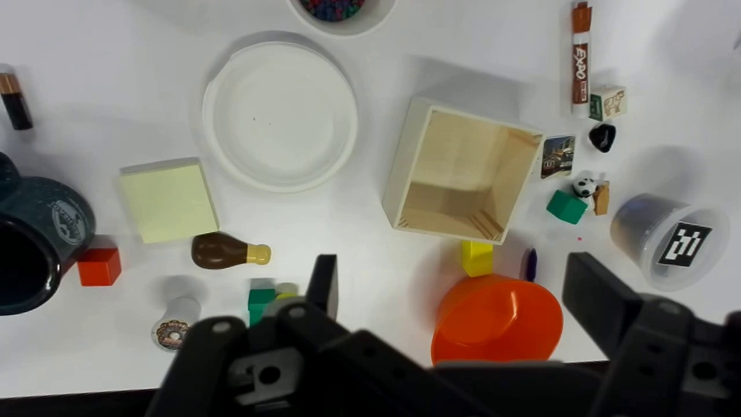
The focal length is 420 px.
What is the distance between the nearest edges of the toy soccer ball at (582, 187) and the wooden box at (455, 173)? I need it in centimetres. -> 10.4
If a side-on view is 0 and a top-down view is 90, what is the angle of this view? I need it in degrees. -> 63
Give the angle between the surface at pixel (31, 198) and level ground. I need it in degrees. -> 85
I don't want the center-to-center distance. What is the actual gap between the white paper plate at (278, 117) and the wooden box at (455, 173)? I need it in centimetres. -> 4.6
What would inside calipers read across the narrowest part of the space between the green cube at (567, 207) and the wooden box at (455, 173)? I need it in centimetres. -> 8.2
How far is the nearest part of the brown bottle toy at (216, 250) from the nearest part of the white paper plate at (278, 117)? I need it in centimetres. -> 6.7
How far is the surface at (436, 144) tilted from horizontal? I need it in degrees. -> 5
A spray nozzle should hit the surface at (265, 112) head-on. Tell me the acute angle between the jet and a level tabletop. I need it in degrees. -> 89
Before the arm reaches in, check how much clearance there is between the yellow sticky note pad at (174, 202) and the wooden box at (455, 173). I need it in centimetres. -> 17.8
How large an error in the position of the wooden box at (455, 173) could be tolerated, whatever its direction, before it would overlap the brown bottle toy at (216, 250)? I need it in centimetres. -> 13.9
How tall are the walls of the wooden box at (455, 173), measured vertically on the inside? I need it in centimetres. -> 5.8
